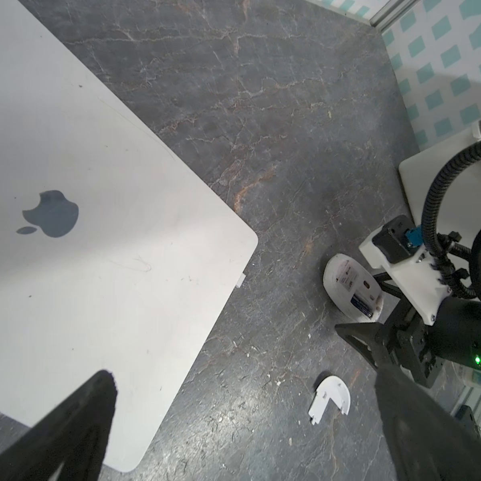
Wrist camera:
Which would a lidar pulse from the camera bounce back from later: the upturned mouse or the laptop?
the upturned mouse
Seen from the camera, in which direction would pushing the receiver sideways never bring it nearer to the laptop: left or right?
right
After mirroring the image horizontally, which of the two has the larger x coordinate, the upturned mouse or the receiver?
the receiver
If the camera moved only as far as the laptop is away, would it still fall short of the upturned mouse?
yes
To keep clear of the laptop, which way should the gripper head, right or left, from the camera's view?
right
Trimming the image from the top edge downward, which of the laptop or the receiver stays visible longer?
the receiver
